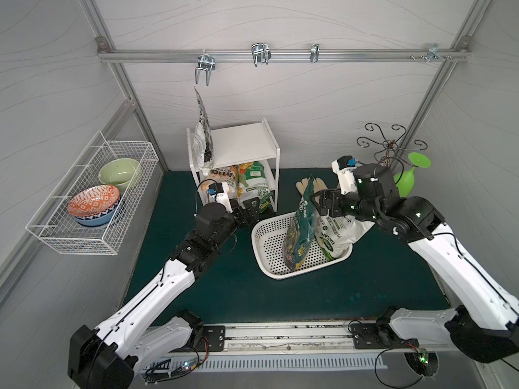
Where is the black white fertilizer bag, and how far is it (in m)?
(203, 153), 0.690 m
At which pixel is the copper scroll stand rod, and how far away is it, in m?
(375, 137), 0.905 m
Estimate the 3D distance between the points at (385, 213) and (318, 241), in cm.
48.5
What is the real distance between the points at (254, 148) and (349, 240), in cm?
46.1
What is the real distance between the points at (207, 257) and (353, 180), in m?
0.36
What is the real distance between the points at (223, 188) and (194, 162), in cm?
15.2
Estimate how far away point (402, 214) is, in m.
0.43
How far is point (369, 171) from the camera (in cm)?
47.2
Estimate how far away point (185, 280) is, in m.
0.50
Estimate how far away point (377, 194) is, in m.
0.46
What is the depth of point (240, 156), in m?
0.80
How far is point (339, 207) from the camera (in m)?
0.58
